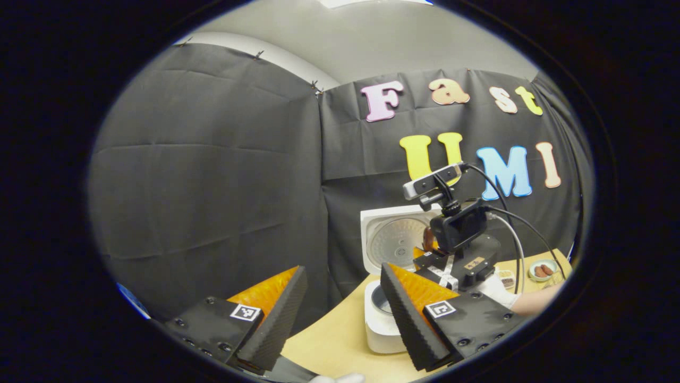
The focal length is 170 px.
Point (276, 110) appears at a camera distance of 81.0 cm.
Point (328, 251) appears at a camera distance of 109.9 cm.
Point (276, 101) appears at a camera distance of 80.4 cm.
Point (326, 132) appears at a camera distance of 112.1 cm.
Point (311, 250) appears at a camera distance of 93.4 cm.
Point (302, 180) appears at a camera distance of 95.3 cm.
